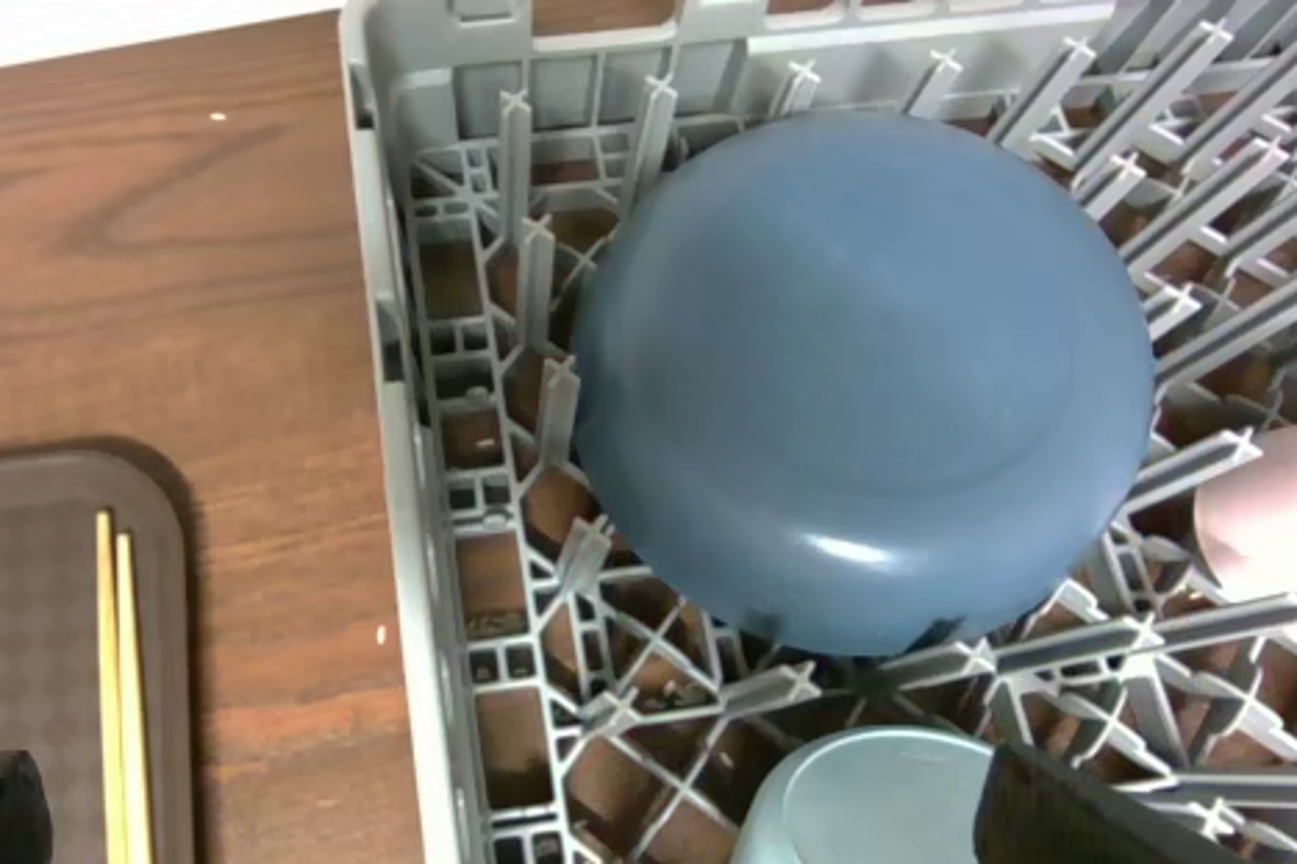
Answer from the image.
Vertical direction in the photo, the dishwasher rack located at (612, 718) to the dark blue bowl located at (865, 345): up.
The side of the image the dishwasher rack located at (612, 718) must move toward to reach the dark blue bowl located at (865, 345) is the right.
